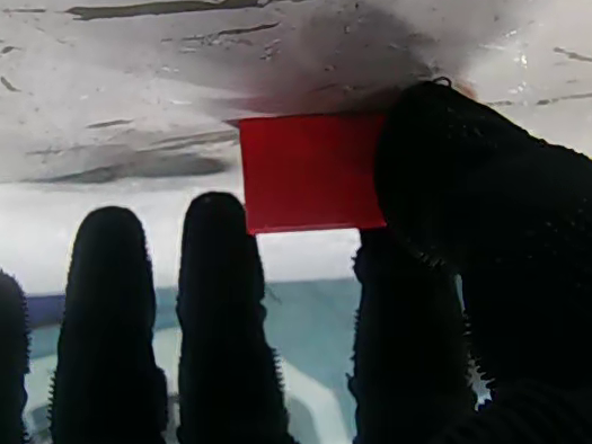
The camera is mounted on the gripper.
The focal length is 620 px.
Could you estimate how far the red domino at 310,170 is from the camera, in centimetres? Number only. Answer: 10.7
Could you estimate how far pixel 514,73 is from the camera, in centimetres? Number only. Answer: 9.8
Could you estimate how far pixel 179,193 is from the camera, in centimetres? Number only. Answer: 15.3
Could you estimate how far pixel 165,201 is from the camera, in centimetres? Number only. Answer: 16.0
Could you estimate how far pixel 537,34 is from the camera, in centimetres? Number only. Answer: 8.4
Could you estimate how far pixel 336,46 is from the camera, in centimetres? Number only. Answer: 8.1
